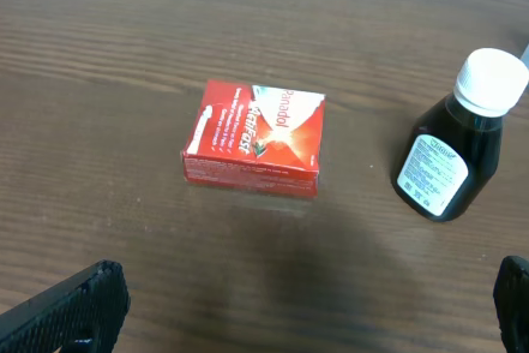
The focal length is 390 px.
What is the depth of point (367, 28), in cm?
40.0
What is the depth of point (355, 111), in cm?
31.8
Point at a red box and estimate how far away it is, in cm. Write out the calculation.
Position in the image: (252, 150)
Edge pixels: (194, 130), (320, 146)
Span in pixels = √((320 - 194)² + (146 - 130)²) = 127 px
Actual span ≈ 8.1 cm
Distance from the camera = focal length · actual span / span in pixels = 390 · 8.1 / 127 = 24.9 cm
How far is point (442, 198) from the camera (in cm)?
23.7
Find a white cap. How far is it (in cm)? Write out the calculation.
Position in the image: (492, 81)
Edge pixels: (475, 113), (505, 53)
Span in pixels = √((505 - 475)² + (113 - 53)²) = 67 px
Actual span ≈ 3.3 cm
Distance from the camera = focal length · actual span / span in pixels = 390 · 3.3 / 67 = 19.2 cm
